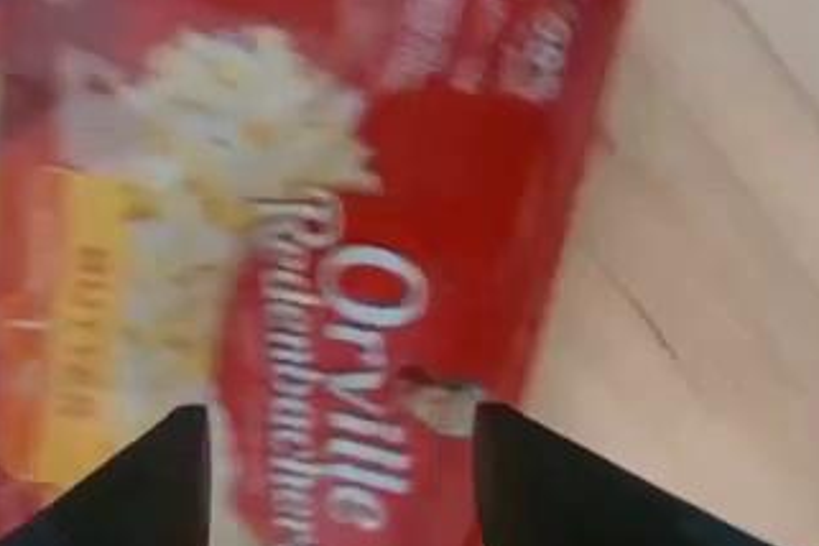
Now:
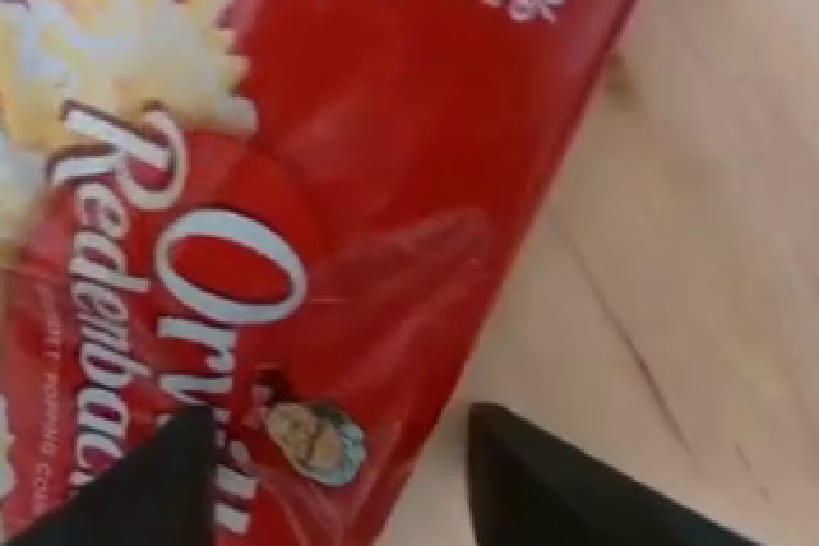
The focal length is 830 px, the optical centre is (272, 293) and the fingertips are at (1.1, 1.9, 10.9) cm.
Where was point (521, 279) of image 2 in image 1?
[569, 278]
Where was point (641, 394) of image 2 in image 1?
[662, 353]
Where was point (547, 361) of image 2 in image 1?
[595, 336]
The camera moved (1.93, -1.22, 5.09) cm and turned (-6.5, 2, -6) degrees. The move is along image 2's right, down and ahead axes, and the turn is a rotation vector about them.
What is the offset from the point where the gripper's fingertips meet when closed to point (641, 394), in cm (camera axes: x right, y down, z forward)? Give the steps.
Match in image 1: (662, 353)
Lens distortion: small
With the camera's turn undone = (662, 353) rotated by (6.5, -2, 6) degrees = (622, 297)
Disparity in y = 297 - 394 = -97 px
Pixels from centre = 297 - 293 = 4 px
Depth = (focal length * move down - pixels from centre * move ahead) / disparity = (830 * (-1.22) - 4 * 5.09) / (-97) = (-1012.6 - 20.36) / (-97) = -1032.96 / (-97) = 10.6 cm
Right of the camera = (x - centre x) * depth / focal length = (641 - 272) * 10.6 / 830 = 4.7 cm
Down from the camera = (y - centre y) * depth / focal length = (394 - 293) * 10.6 / 830 = 1.3 cm
Offset = (right, down, depth) - fingertips = (4.7, 1.3, 10.6) - (1.1, 1.9, 10.9) = (3.6, -0.6, -0.3) cm
Between the fingers? maybe
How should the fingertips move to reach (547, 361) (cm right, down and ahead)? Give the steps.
Match in image 1: (595, 336)
Lens distortion: small
With the camera's turn undone = (595, 336) rotated by (6.5, -2, 6) degrees = (560, 274)
Disparity in y = 274 - 361 = -87 px
Pixels from centre = 274 - 293 = -19 px
Depth = (focal length * move down - pixels from centre * move ahead) / disparity = (830 * (-1.22) - (-19) * 5.09) / (-87) = (-1012.6 - (-96.71)) / (-87) = -915.89 / (-87) = 10.5 cm
Right of the camera = (x - centre x) * depth / focal length = (547 - 272) * 10.5 / 830 = 3.5 cm
Down from the camera = (y - centre y) * depth / focal length = (361 - 293) * 10.5 / 830 = 0.9 cm
Offset = (right, down, depth) - fingertips = (3.5, 0.9, 10.5) - (1.1, 1.9, 10.9) = (2.4, -1.0, -0.4) cm
Between the fingers? maybe
